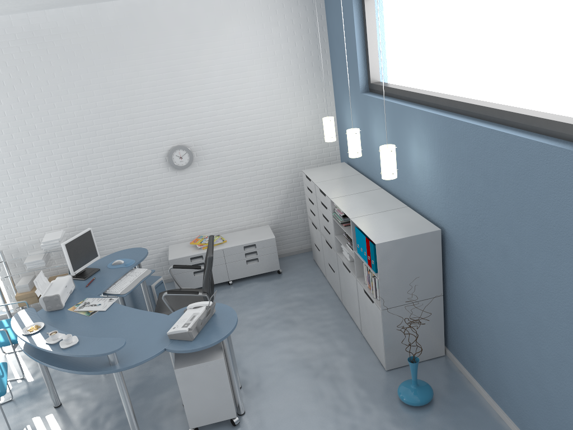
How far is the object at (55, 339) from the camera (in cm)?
349.2
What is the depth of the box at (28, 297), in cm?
554.2
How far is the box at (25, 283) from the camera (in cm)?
550.3
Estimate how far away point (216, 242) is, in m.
5.82
